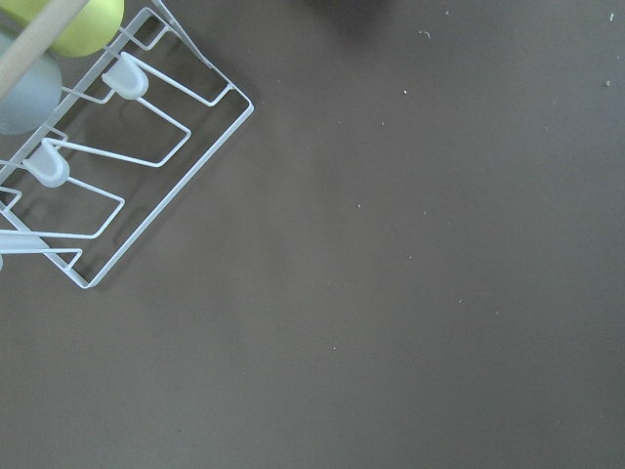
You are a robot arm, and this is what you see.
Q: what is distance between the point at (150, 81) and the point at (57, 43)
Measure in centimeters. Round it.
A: About 11 centimeters
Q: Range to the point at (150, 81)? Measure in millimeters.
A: About 417 millimeters
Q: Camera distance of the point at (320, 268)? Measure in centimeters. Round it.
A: About 42 centimeters
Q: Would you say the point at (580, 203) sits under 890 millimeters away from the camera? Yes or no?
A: Yes
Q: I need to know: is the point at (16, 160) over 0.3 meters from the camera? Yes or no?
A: Yes
